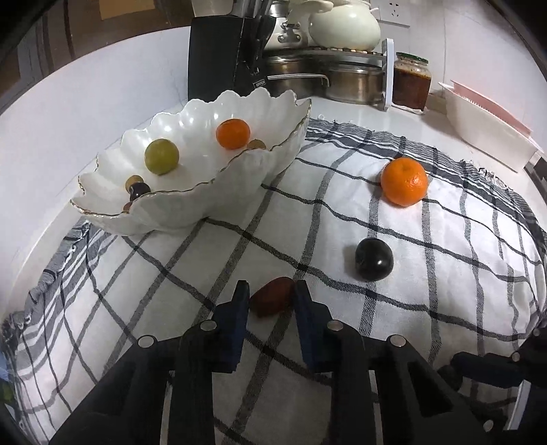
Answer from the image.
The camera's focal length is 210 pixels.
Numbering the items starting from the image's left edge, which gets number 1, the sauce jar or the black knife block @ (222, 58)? the black knife block
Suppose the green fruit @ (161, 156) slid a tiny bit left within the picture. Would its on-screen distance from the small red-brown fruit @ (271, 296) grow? yes
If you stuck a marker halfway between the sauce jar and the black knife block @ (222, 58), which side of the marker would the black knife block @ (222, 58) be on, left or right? left
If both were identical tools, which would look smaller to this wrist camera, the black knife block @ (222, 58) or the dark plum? the black knife block
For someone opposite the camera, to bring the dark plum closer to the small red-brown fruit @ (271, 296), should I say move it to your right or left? right
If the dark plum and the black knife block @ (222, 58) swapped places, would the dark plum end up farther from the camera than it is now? yes
